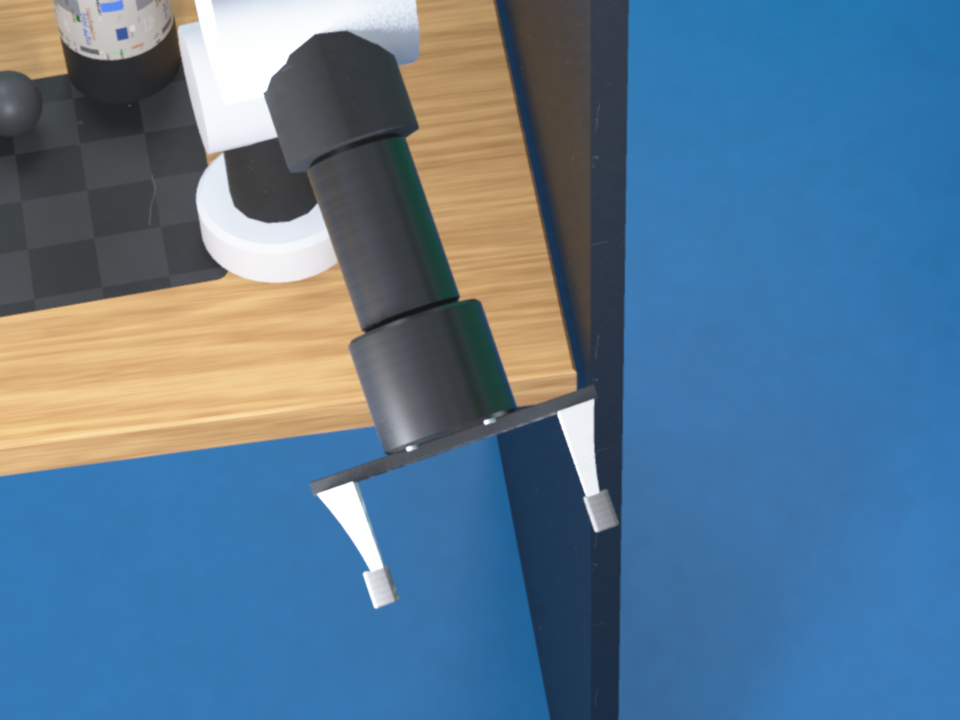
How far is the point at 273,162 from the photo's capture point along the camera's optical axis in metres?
1.638

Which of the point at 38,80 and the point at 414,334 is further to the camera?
the point at 38,80

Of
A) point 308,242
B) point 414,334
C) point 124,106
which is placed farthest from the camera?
point 124,106

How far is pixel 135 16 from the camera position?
174.4 centimetres

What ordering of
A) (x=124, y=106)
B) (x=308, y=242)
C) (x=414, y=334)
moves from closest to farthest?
(x=414, y=334) < (x=308, y=242) < (x=124, y=106)

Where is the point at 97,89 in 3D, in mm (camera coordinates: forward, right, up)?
(1791, -250, 177)

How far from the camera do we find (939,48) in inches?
110.44

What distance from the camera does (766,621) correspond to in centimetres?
236.8

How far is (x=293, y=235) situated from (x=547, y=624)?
631 millimetres

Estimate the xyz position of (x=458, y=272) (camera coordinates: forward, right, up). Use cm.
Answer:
(169.6, -1.3, 5.4)

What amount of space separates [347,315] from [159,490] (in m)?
0.842

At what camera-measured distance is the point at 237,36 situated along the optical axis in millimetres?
1128

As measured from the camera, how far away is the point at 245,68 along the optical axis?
113.7cm

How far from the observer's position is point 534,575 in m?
2.275

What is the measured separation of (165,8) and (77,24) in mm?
58

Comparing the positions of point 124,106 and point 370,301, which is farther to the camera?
point 124,106

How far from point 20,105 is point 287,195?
0.686 ft

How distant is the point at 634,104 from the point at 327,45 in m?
1.651

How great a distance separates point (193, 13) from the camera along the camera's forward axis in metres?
1.851

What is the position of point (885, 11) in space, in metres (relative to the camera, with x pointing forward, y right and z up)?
(2.842, 0.421, 0.362)

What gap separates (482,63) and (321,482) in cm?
71.4

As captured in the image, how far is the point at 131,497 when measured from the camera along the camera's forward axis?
247.5 centimetres
